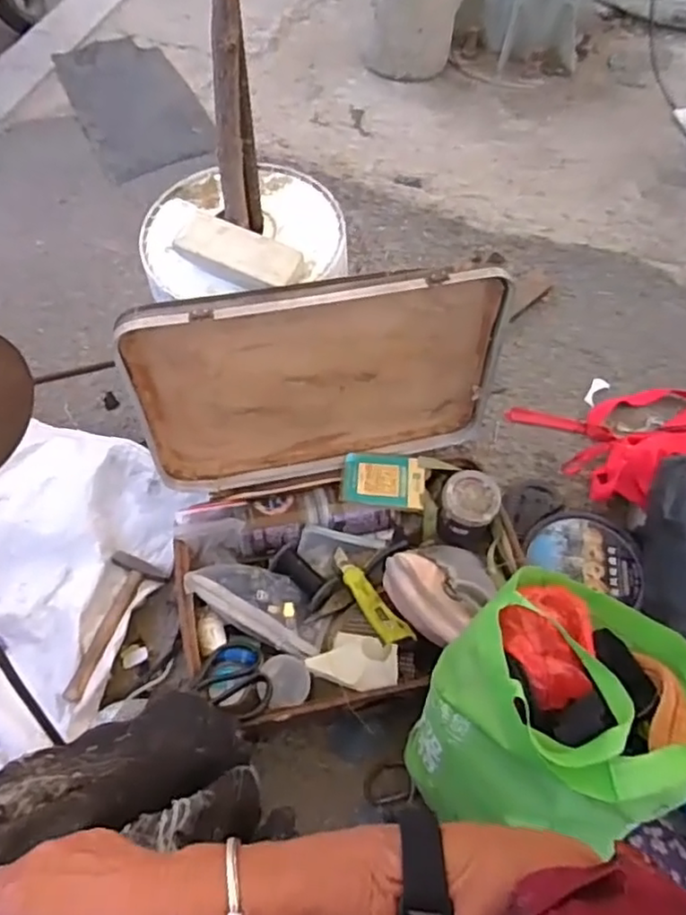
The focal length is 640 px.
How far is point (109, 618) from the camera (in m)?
0.91
